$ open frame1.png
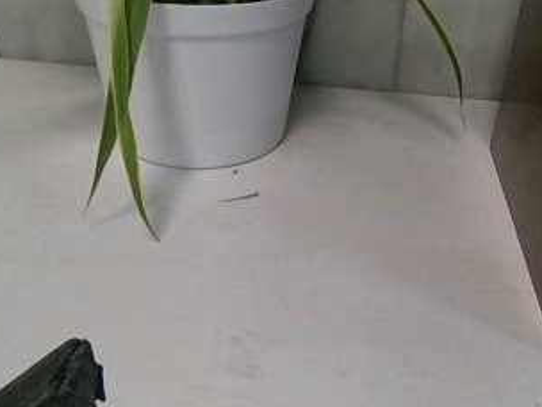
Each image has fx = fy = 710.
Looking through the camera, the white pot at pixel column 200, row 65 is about 49.3 centimeters away.
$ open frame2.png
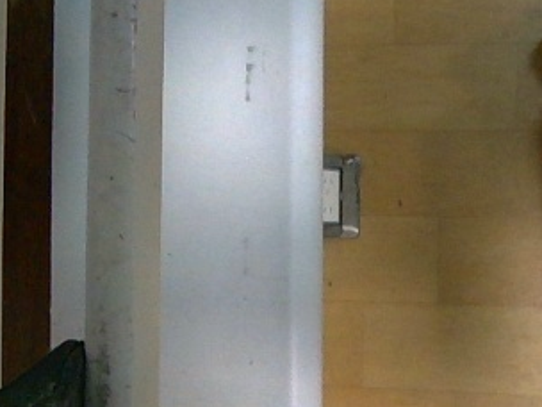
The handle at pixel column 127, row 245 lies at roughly 9.5 centimeters from the camera.
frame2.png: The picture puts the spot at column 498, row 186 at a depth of 95.7 centimeters.
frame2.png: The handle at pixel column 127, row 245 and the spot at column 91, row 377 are 1.8 centimeters apart.
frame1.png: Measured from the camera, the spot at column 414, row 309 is 41.3 centimeters away.
